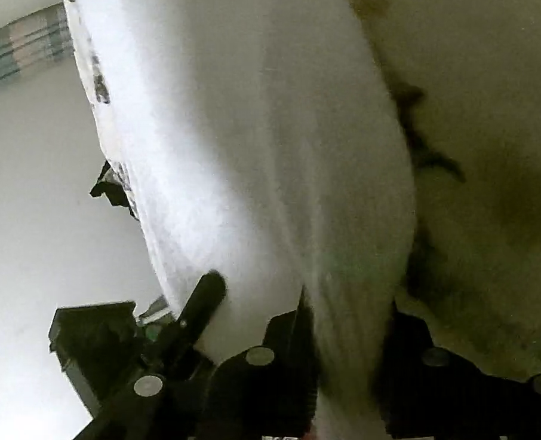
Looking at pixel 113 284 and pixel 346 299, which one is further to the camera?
pixel 113 284

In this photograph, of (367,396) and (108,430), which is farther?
(367,396)

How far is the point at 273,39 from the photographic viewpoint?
0.095 metres

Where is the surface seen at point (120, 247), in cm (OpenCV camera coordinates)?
(-82.4, 15.5, 190.6)

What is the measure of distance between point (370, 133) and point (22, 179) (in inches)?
89.14

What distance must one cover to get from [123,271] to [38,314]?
577mm

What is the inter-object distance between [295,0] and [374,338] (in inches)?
3.72

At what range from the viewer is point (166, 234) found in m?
0.197

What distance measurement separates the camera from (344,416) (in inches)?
3.70

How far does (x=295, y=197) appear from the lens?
0.101m

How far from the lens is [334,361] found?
92 mm

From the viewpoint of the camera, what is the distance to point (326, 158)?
0.093 meters

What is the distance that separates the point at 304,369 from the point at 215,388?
0.021 m

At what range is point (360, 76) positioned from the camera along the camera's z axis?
8.9cm

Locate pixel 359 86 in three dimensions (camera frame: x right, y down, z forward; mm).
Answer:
(22, -34, 89)

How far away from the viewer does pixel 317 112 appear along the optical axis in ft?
0.304

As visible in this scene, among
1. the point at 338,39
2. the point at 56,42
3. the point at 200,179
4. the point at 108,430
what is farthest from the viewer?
the point at 56,42

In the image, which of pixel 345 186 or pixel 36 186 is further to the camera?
pixel 36 186

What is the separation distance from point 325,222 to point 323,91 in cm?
3.4

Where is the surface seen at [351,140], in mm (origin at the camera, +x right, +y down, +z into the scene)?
(20, -20, 91)

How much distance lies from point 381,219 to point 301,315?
0.034 metres

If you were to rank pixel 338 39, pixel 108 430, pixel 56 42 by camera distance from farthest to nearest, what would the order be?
pixel 56 42
pixel 338 39
pixel 108 430

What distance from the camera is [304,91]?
9.3cm
